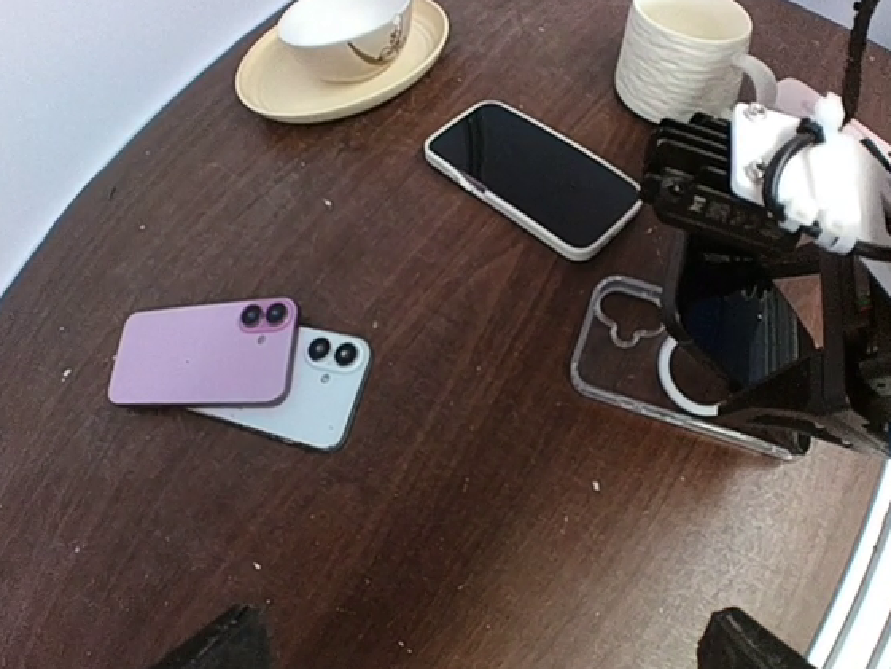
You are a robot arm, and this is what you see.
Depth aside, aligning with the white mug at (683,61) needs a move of 13.4cm right and 15.1cm up.
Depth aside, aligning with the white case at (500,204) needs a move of 0.9cm right and 4.5cm up.
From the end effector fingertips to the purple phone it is 28.7cm.
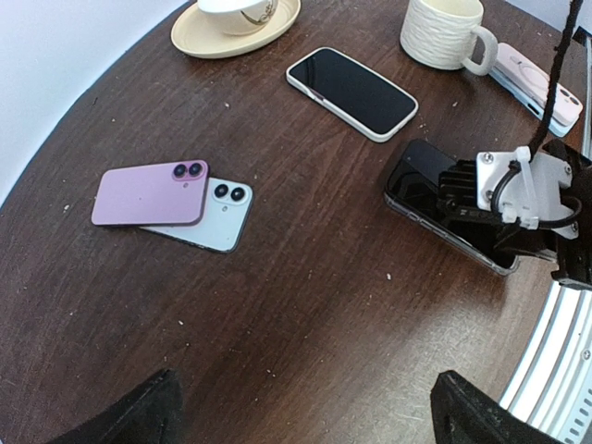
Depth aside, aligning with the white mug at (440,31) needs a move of 15.3cm right and 17.9cm up.
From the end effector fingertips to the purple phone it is 26.8cm.
